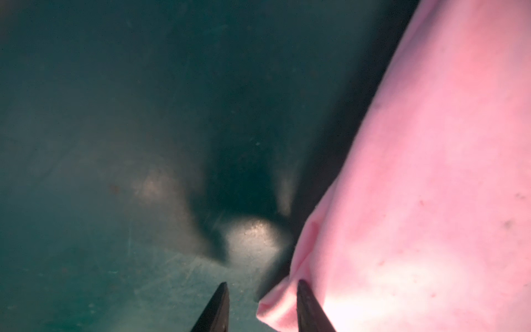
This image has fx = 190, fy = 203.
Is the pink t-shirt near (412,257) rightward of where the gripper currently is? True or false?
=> true
